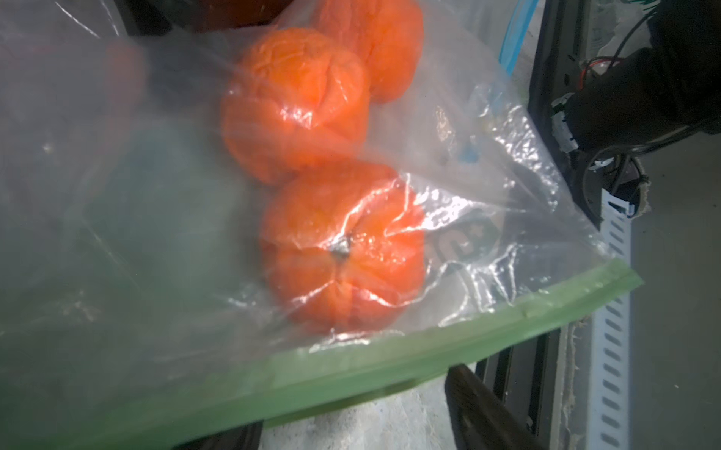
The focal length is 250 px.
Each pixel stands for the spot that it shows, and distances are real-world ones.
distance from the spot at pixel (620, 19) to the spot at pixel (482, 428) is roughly 19 in
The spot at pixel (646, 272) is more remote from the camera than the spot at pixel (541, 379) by 2 in.
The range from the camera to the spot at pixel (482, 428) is 3 in.
